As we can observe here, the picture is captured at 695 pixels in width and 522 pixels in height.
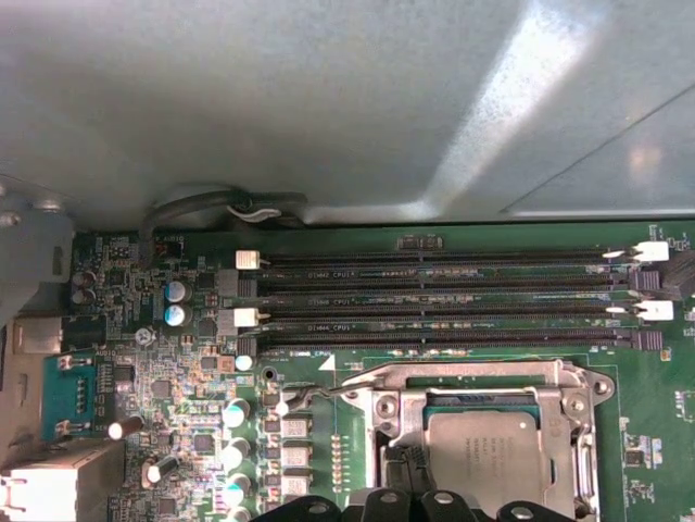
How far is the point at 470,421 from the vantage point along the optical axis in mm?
154

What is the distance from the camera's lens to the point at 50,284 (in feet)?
0.525

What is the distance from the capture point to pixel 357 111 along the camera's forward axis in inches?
3.19

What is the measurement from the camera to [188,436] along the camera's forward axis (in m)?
0.167

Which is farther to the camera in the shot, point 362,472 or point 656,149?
point 362,472

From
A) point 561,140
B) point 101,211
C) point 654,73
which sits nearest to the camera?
point 654,73

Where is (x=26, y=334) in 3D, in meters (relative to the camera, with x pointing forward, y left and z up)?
(0.147, 0.111, -0.024)

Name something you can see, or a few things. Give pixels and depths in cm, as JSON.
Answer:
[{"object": "case wall", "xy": [273, 98], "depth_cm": 7.5}]

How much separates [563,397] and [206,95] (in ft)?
0.502

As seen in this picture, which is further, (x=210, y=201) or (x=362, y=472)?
(x=362, y=472)

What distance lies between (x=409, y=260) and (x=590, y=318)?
71 millimetres

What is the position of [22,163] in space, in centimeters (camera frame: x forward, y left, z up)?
(9.8, 7.5, 2.4)

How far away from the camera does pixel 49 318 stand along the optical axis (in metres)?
0.149

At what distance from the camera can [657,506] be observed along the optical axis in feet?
0.517

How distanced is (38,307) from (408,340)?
0.136 metres

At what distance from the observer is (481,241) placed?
16.7cm

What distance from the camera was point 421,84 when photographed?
70mm

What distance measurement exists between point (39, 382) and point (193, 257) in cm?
7.1
